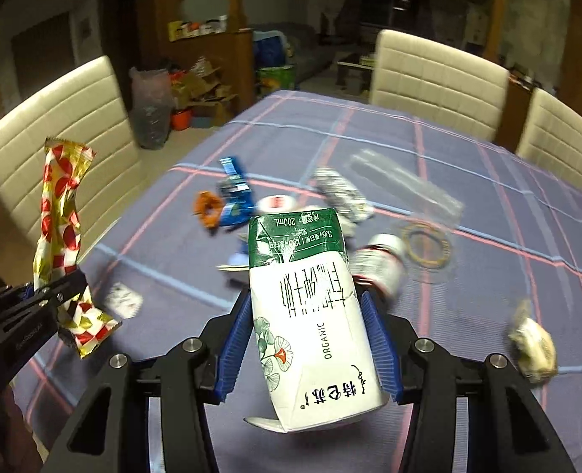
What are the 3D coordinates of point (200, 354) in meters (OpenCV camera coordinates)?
(-0.029, 0.037, 0.072)

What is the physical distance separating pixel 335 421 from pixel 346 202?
0.732ft

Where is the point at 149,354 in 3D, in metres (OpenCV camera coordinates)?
(-0.118, 0.097, 0.176)

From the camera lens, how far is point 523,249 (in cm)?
24.6

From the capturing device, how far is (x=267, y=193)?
30.9 cm

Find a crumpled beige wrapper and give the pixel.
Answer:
(532, 348)

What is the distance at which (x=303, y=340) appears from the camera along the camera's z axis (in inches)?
3.68

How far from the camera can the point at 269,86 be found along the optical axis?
7.674 ft

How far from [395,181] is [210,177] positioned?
241 millimetres

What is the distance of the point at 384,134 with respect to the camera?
42.8 cm

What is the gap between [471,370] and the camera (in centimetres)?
5.9

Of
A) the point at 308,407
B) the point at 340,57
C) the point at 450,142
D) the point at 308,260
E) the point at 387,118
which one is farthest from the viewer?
the point at 340,57

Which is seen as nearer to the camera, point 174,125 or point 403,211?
point 403,211

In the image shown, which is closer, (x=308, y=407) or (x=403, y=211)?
(x=308, y=407)

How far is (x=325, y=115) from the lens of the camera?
476 mm

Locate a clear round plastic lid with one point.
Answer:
(427,241)

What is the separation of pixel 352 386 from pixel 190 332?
0.506ft

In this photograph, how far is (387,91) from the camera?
60.3 cm

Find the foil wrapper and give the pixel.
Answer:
(57, 213)

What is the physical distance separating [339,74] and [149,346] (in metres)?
3.546
